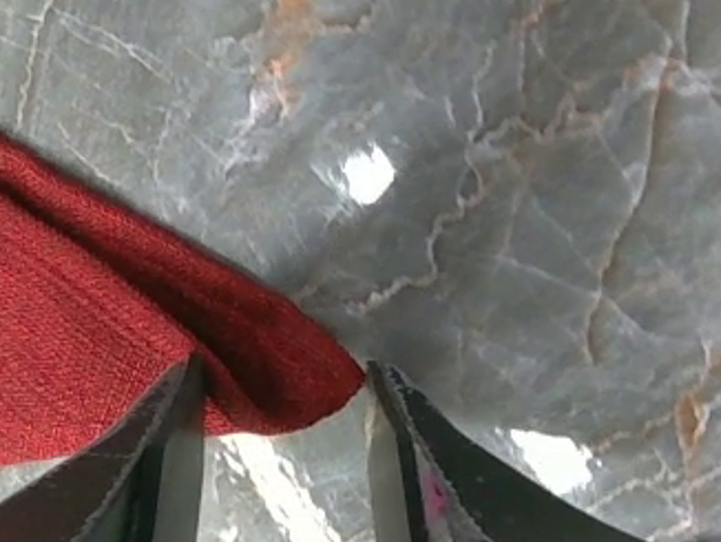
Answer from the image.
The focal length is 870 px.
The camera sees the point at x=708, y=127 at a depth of 12 cm.
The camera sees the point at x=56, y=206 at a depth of 16 cm.
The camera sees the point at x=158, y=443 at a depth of 10 cm.
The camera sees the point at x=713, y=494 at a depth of 14 cm.
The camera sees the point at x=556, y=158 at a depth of 13 cm.
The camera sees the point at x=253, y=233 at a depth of 15 cm.
